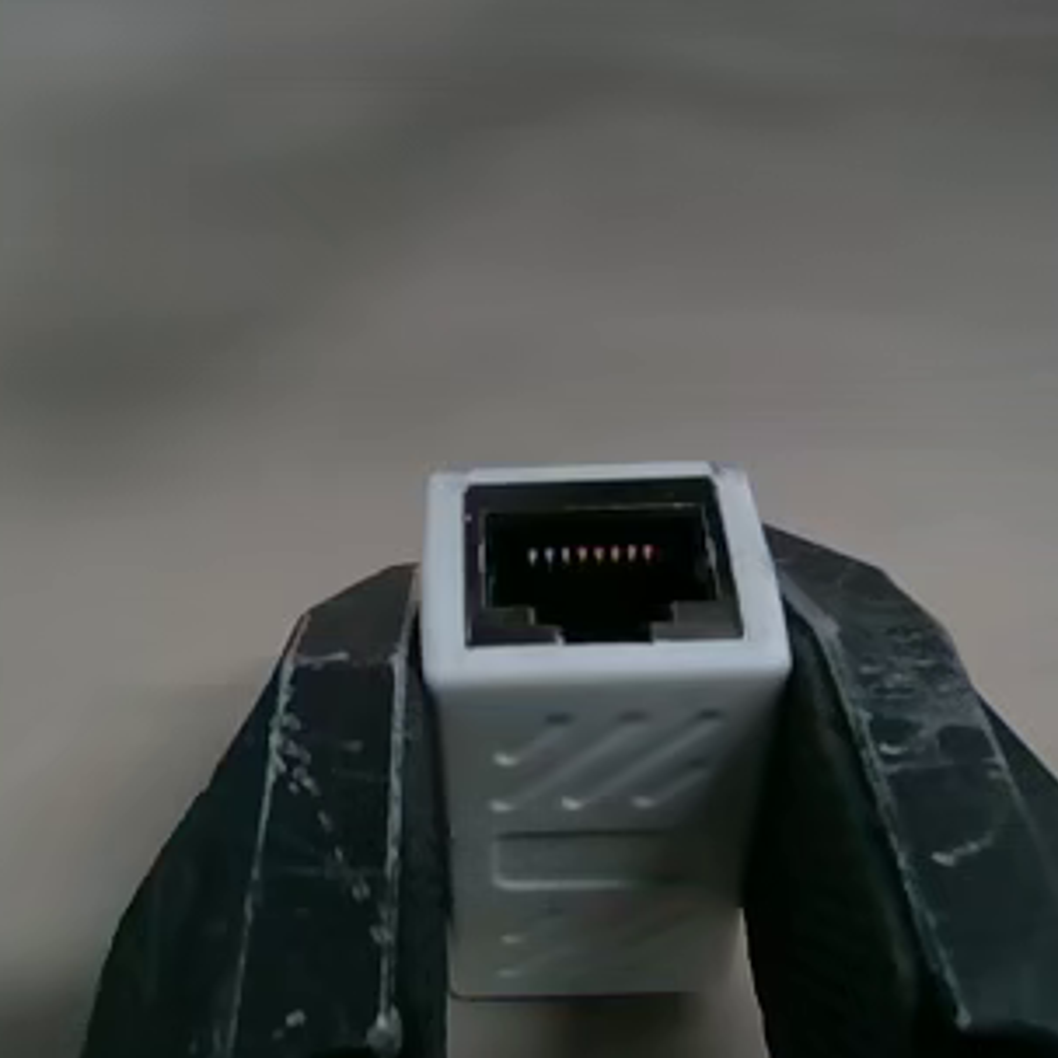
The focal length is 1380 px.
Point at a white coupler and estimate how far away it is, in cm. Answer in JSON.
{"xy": [591, 731], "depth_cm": 7.9}
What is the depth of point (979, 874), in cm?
6.3
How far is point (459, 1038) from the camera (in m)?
0.092
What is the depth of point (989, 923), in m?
0.061
